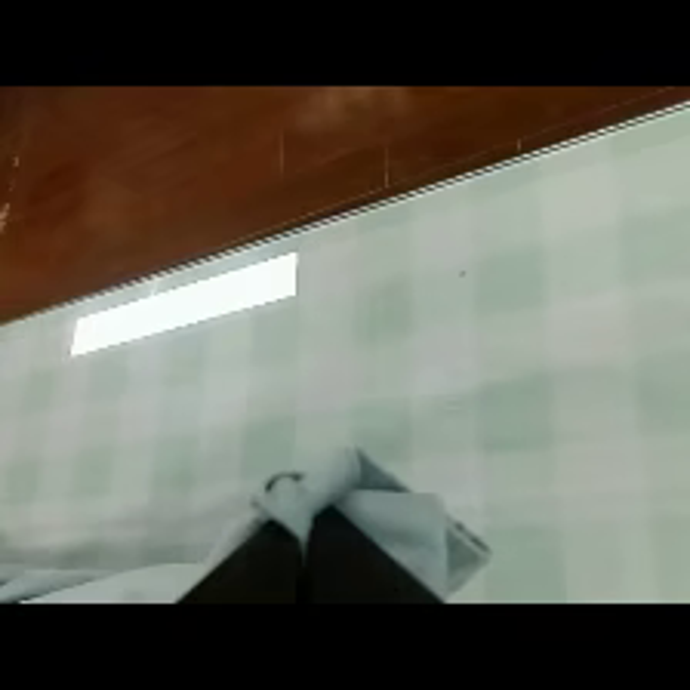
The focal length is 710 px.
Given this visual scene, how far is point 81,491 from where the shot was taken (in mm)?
505

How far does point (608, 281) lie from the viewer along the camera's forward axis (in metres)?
0.352

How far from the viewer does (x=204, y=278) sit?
1.671 ft

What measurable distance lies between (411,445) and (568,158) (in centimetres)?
17.9

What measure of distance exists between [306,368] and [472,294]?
0.109 meters

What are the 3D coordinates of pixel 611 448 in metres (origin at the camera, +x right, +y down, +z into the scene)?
(0.144, 0.030, 0.327)

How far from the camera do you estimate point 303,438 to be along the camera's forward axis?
0.418m

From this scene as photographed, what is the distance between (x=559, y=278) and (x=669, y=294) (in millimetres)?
53

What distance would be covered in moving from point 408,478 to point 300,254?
0.175 meters

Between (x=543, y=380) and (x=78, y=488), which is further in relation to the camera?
(x=78, y=488)

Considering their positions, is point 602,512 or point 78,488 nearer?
point 602,512

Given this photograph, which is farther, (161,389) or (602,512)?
(161,389)

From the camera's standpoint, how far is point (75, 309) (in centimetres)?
57.7

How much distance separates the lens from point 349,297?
435 millimetres

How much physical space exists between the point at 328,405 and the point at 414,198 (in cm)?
13.9

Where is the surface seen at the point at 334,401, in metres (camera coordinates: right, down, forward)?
(0.021, 0.011, 0.415)

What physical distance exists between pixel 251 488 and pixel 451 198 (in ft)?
0.692

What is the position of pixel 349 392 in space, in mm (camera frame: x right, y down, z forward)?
(29, 5, 412)

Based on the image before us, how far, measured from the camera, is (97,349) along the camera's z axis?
546 millimetres

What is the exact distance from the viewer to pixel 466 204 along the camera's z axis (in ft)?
1.355

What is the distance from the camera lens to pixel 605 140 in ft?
1.245
